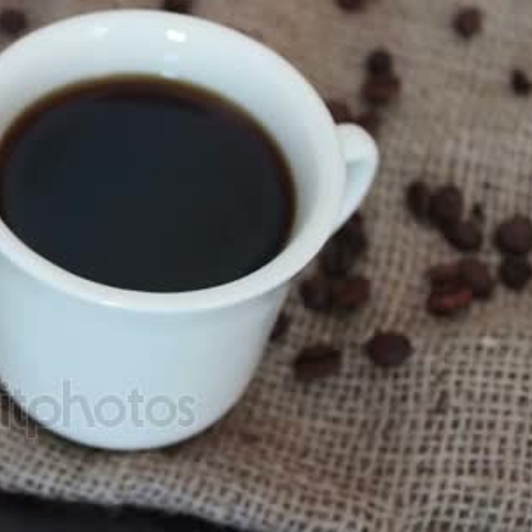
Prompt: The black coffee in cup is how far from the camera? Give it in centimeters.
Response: 37.3

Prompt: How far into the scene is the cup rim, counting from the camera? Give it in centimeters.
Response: 33.8

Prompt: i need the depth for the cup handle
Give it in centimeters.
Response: 36.7

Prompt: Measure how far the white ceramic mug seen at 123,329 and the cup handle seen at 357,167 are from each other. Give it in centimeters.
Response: 6.4

